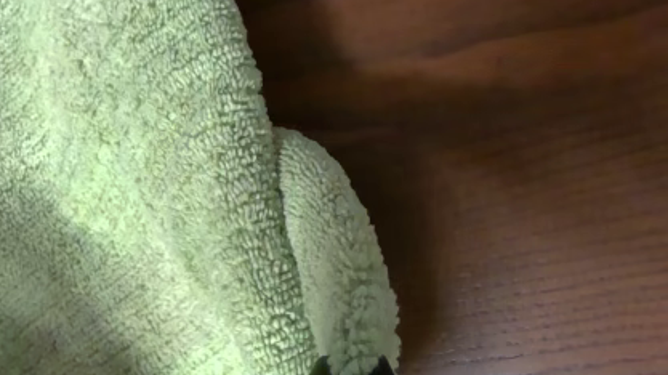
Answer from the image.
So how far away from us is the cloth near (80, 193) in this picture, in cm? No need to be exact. Roughly 19 cm.
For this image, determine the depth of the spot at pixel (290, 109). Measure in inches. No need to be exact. About 7 in from the camera.
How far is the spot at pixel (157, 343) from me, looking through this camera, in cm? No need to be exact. About 18 cm.
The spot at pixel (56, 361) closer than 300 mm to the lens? Yes.
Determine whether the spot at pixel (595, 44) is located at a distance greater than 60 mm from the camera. Yes.
